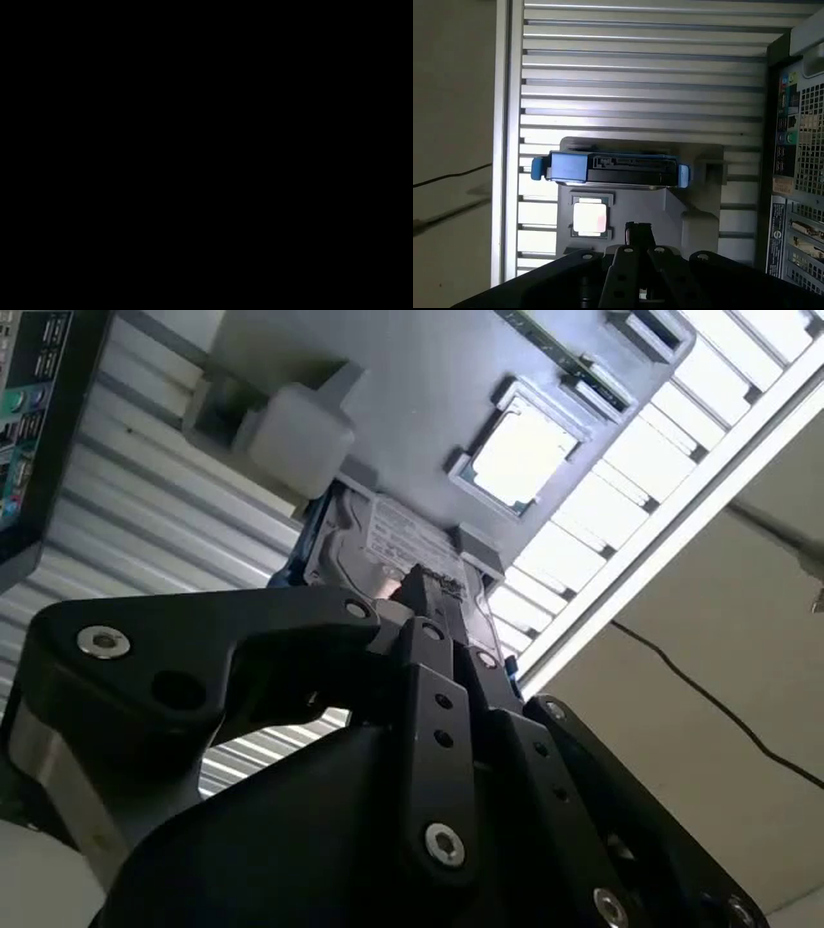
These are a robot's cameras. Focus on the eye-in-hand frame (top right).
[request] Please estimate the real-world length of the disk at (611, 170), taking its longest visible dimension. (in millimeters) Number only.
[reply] 110
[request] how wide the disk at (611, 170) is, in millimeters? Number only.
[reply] 25
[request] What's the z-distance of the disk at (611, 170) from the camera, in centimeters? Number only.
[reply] 18.6
